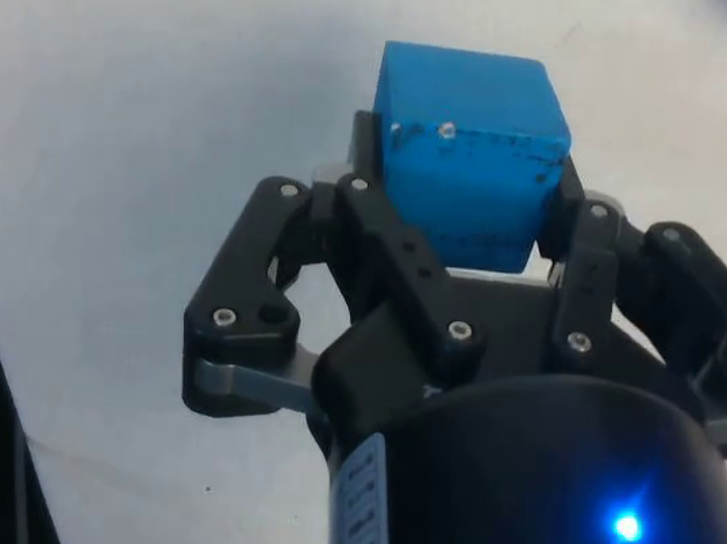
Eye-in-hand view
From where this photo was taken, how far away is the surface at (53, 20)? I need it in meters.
0.363 meters
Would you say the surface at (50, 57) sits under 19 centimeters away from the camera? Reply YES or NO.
NO
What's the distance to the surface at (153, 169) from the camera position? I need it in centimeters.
41.1 centimeters
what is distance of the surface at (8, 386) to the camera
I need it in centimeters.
51.6 centimeters
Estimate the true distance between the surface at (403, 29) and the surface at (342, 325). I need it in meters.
0.180 meters
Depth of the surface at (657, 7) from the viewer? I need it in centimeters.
35.4 centimeters
